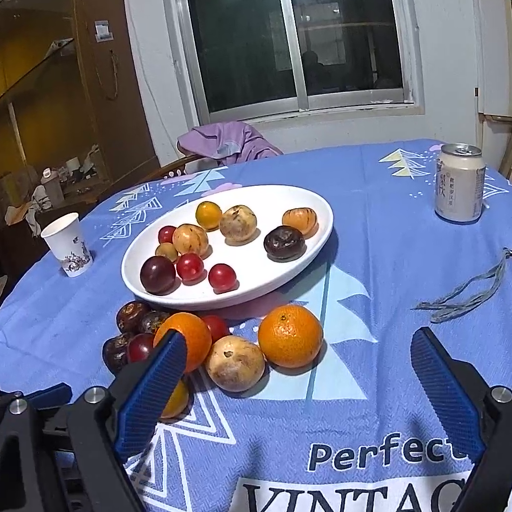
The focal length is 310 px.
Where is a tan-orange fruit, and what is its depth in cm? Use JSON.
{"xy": [291, 334], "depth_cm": 20.5}
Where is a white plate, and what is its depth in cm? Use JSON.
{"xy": [252, 271], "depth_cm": 31.9}
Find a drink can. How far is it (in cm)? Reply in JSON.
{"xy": [460, 163], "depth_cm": 31.2}
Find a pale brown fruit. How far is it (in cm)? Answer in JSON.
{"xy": [236, 361], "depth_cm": 19.7}
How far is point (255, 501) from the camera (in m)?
0.133
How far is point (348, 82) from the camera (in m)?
1.360
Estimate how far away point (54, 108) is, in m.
1.217
